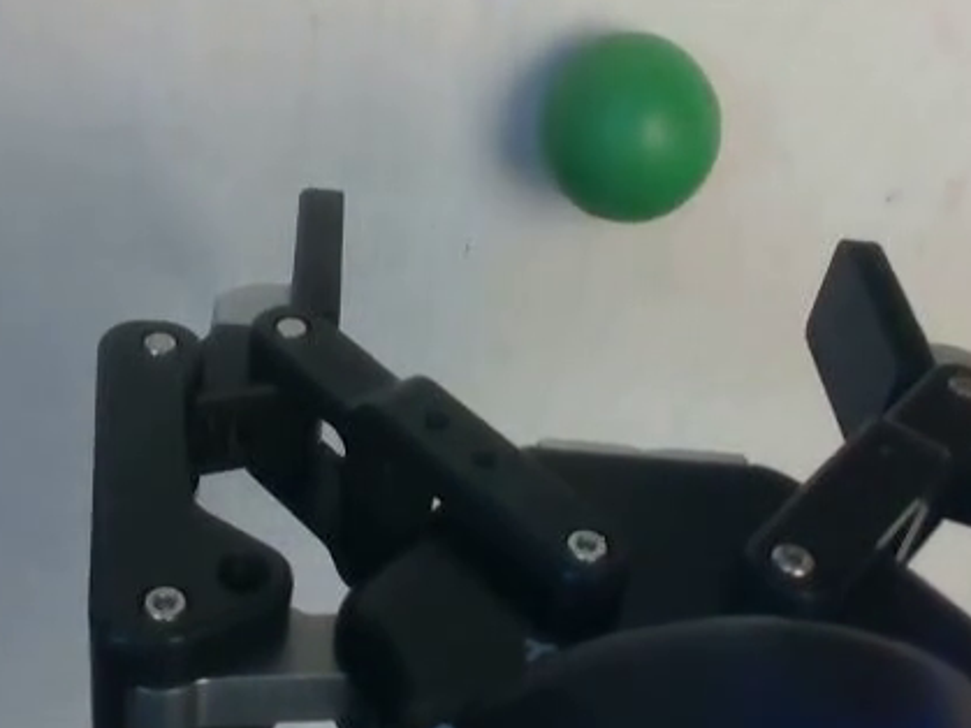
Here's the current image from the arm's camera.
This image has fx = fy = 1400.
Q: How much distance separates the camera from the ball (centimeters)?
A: 32.2 cm
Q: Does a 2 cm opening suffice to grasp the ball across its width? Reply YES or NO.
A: NO
